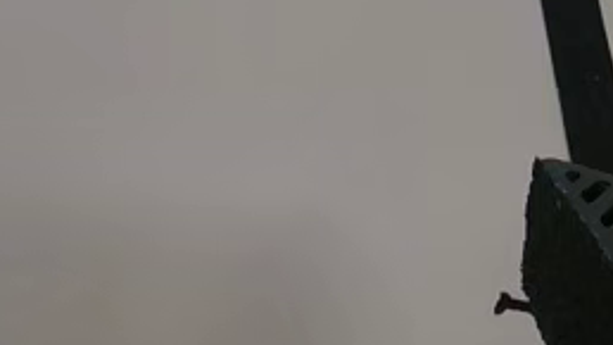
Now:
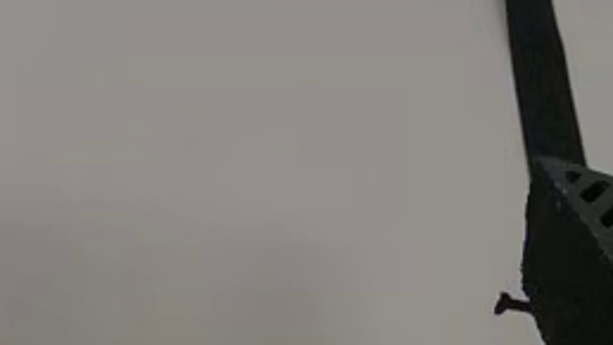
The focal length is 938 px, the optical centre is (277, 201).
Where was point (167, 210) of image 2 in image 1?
[185, 149]
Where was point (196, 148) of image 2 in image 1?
[213, 87]
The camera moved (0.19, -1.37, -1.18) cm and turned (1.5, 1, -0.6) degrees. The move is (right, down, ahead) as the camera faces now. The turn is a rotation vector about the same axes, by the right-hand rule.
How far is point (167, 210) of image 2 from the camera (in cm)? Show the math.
Same point in image 1: (185, 149)
Lens distortion: small
With the camera's turn undone = (185, 149) rotated by (-1.5, -1, 0.6) degrees = (169, 172)
Parallax in y = 172 − 210 = -38 px
Pixels from centre = 172 − 201 = -29 px
Depth = (focal length × move down − pixels from centre × move ahead) / parallax = (938 × (-1.37) − (-29) × (-1.18)) / (-38) = (-1285.06 − 34.22) / (-38) = -1319.28 / (-38) = 34.7 cm
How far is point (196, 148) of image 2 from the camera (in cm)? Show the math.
Same point in image 1: (213, 87)
Lens distortion: small
With the camera's turn undone = (213, 87) rotated by (-1.5, -1, 0.6) degrees = (198, 111)
Parallax in y = 111 − 148 = -37 px
Pixels from centre = 111 − 201 = -90 px
Depth = (focal length × move down − pixels from centre × move ahead) / parallax = (938 × (-1.37) − (-90) × (-1.18)) / (-37) = (-1285.06 − 106.2) / (-37) = -1391.26 / (-37) = 37.6 cm
